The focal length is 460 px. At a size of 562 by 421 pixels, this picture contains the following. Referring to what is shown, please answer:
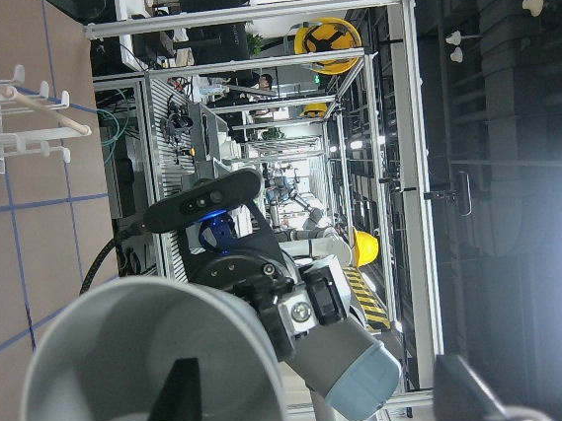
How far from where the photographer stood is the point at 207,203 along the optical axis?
31.6 cm

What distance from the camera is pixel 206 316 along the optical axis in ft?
0.693

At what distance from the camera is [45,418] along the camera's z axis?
6.03 inches

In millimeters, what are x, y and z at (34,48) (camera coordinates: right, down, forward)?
(-548, -360, 1012)

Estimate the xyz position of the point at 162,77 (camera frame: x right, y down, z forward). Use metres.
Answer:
(-0.512, -0.576, 1.976)

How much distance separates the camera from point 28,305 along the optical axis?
0.894 metres

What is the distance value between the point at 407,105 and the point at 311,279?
127.7cm

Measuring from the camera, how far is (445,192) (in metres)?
1.289

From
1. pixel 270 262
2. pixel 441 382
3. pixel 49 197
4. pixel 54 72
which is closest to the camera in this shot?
pixel 441 382

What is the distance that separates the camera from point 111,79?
192.7 cm

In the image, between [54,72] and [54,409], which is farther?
[54,72]

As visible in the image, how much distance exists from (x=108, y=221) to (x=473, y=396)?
132.8cm

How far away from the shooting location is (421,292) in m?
1.401

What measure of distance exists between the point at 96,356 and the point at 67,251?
0.990 meters

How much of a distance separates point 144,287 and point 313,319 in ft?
0.284

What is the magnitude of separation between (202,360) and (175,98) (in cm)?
226.0

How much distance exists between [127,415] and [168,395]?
0.073 m

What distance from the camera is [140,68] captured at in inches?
77.69

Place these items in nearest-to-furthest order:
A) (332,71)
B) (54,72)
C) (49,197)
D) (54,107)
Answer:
(54,107) < (49,197) < (54,72) < (332,71)

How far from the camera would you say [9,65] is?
910mm

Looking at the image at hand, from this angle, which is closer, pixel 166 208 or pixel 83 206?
pixel 166 208

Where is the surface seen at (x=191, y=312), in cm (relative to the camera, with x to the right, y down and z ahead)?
(-4.1, 4.6, 20.9)

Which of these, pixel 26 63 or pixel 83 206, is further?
pixel 83 206
